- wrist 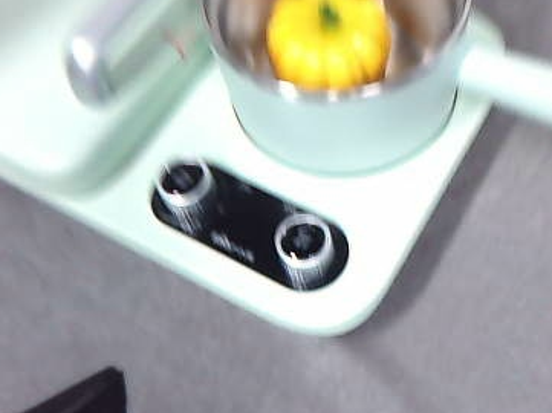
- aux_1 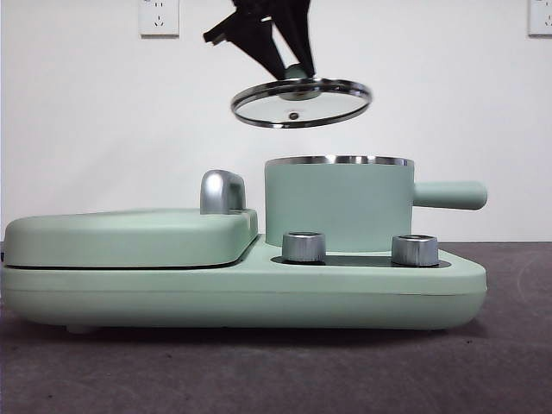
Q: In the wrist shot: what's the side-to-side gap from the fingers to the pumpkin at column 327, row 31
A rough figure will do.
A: 3 centimetres to the left
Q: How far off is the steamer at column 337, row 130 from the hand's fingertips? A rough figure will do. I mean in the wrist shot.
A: about 28 centimetres
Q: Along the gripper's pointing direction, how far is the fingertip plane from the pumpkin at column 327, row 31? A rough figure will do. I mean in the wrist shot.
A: about 34 centimetres
